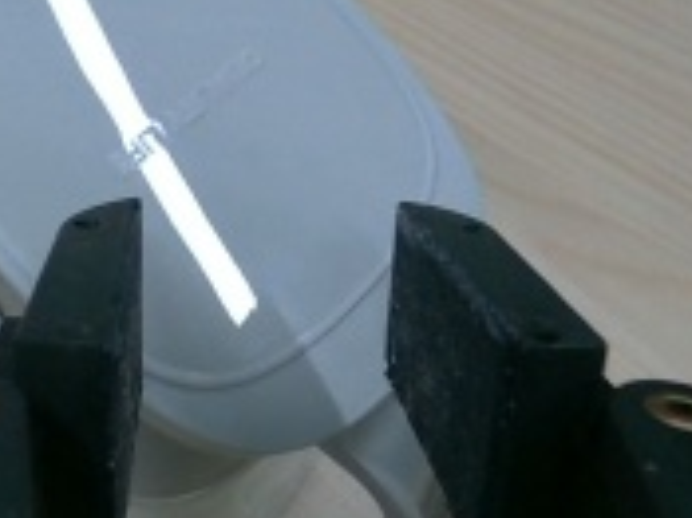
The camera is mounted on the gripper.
Need the farther of the lid at (179, 140) and the point at (432, 349) from the camera.
The lid at (179, 140)
Need the farther of the point at (614, 195) and the point at (377, 140) from the camera.
The point at (614, 195)
Need the farther of the point at (385, 338) and the point at (606, 69) from the camera.
The point at (606, 69)
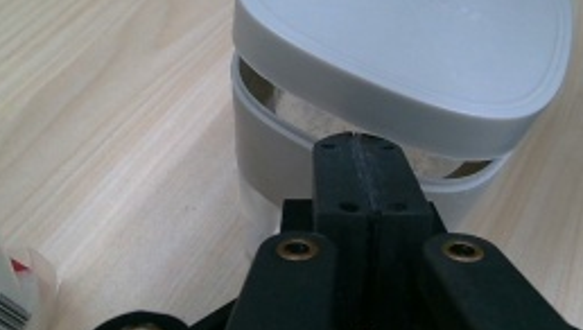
Need the farther of the point at (77, 166) and the point at (19, 274) from the camera.
The point at (77, 166)
Need the farther of the point at (197, 129) and the point at (16, 272) from the camera.
The point at (197, 129)
